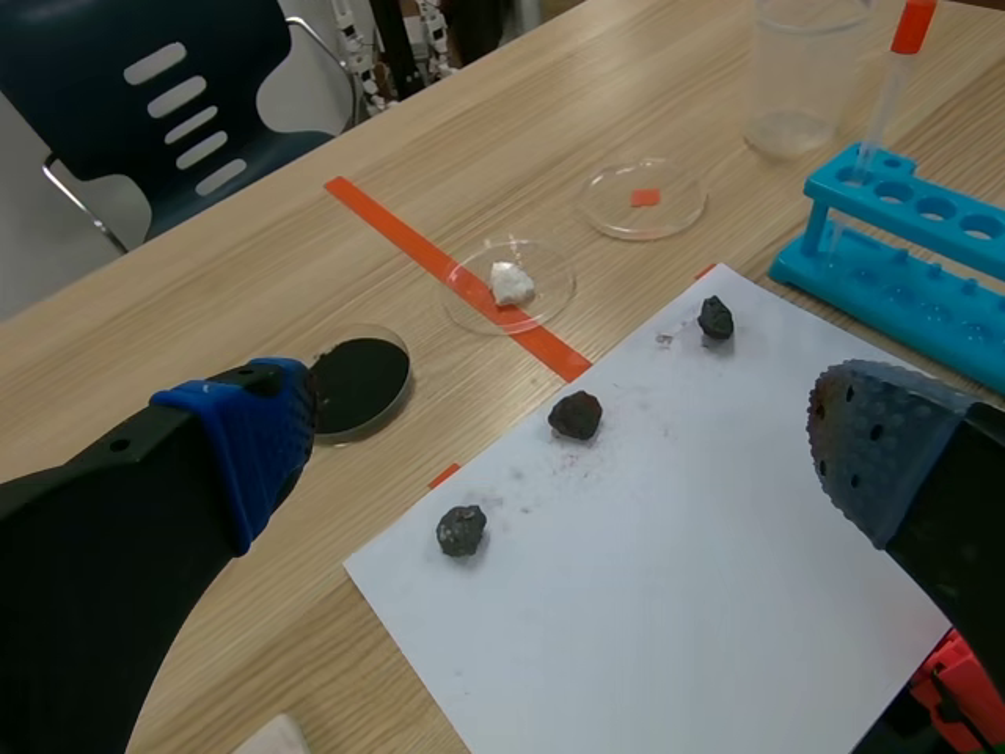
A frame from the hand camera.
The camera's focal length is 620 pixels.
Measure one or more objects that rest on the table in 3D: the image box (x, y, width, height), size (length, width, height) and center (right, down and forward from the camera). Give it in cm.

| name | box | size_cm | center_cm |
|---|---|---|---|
| white object | [490, 261, 45, 45] | [3.0, 2.6, 1.6] | [0.7, -6.2, 41.5] |

